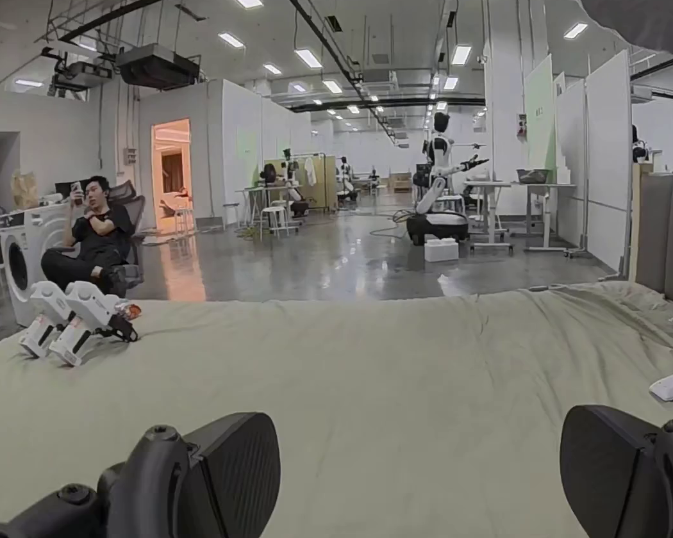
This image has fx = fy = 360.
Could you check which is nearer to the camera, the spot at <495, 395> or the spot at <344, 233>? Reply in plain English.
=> When the spot at <495, 395> and the spot at <344, 233> are compared by distance to the camera, the closer is the spot at <495, 395>.
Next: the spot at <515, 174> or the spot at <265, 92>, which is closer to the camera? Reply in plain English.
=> Looking at the spot at <515, 174> and the spot at <265, 92>, the camera sits closer to the spot at <515, 174>.
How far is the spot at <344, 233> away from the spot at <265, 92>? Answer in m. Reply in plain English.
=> Between the spot at <344, 233> and the spot at <265, 92>, the distance is 4.03m.
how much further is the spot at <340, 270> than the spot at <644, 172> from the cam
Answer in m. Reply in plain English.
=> From the viewpoint, the spot at <340, 270> is farther than the spot at <644, 172> by approximately 2.77m.
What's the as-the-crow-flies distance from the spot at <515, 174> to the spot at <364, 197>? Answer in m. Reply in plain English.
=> Taking depth into account, the spot at <515, 174> and the spot at <364, 197> are 2.93m apart.
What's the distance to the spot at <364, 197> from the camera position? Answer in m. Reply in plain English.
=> Along the camera's viewing axis, the spot at <364, 197> is 6.94m out.
